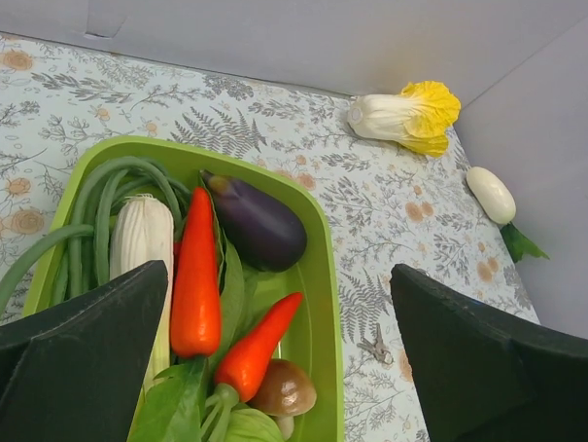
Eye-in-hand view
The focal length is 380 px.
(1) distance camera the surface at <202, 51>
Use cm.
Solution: 55.5 cm
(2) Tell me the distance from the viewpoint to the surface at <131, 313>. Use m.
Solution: 0.113 m
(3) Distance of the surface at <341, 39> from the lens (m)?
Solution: 0.606 m
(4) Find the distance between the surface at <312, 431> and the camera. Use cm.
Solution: 37.7 cm
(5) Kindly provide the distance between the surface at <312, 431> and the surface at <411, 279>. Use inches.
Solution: 12.4 in
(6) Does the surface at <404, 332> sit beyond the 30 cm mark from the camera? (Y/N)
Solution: N
